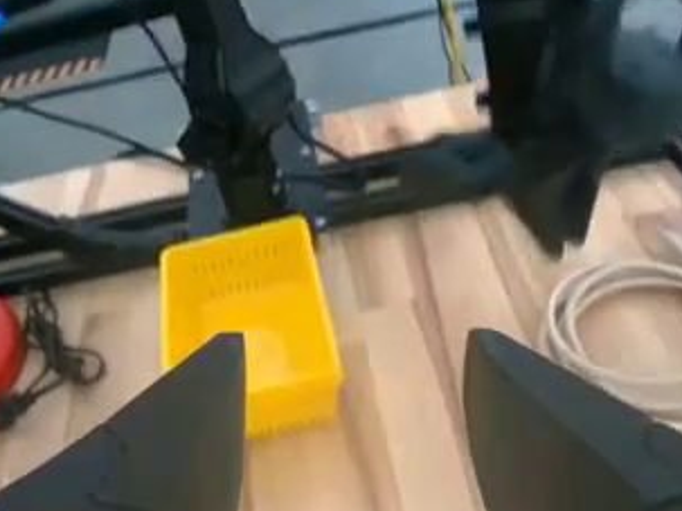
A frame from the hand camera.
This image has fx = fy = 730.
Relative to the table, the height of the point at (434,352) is 0.0 inches.
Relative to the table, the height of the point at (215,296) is 0.9 inches.
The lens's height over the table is 17.0 inches.
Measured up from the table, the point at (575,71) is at 9.0 inches.
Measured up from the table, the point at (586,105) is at 8.4 inches.
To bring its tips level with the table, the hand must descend 13.5 inches.
